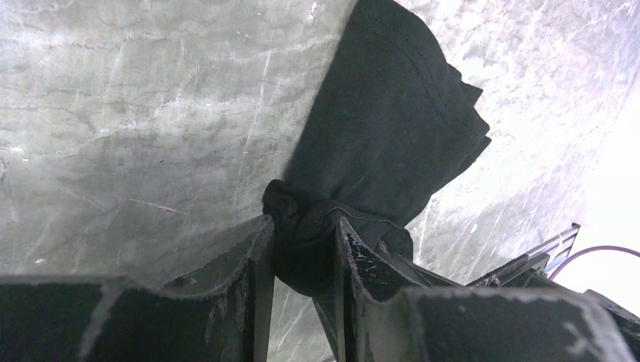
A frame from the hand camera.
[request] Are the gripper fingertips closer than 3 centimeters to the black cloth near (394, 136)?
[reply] no
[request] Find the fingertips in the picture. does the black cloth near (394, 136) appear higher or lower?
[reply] higher
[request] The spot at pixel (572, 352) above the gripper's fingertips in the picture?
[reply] no
